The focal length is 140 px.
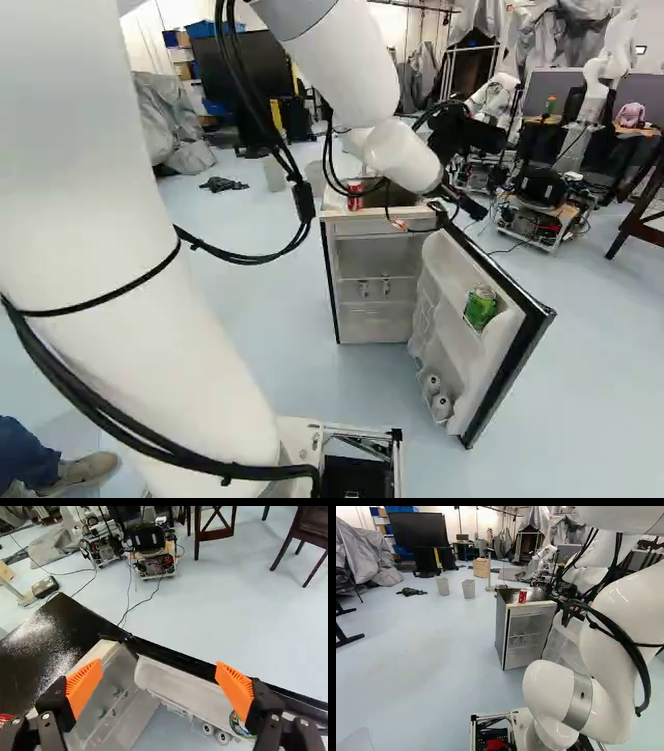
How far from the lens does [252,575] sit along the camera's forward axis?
1576 millimetres

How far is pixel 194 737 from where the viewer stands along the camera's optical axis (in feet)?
2.792

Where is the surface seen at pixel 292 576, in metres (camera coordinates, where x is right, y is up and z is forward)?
(1.299, 0.531, 1.473)

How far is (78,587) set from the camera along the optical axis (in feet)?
6.722

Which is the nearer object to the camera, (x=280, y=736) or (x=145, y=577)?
(x=280, y=736)

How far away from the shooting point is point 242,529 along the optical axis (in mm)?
2150

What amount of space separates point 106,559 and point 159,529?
4.025ft

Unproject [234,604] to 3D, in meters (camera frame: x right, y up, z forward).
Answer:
(0.671, 0.231, 1.395)

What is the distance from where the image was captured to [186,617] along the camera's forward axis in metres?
1.402

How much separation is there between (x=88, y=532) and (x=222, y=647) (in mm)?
2238

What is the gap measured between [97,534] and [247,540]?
6.626 ft

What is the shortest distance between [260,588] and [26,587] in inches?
133.29

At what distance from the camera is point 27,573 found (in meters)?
2.622

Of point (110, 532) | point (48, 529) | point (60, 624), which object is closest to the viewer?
point (60, 624)

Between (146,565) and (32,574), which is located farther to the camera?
(32,574)

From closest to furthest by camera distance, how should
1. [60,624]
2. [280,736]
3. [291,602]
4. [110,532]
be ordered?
[280,736], [60,624], [291,602], [110,532]

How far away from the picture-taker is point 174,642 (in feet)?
4.138

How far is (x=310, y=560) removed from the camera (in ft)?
5.085

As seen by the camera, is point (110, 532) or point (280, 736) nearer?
point (280, 736)

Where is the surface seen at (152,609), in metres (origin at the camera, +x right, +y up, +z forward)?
(-0.130, 0.208, 1.545)

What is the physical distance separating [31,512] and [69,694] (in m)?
6.962

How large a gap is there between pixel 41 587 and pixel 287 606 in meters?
3.010

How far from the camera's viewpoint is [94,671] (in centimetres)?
15.6
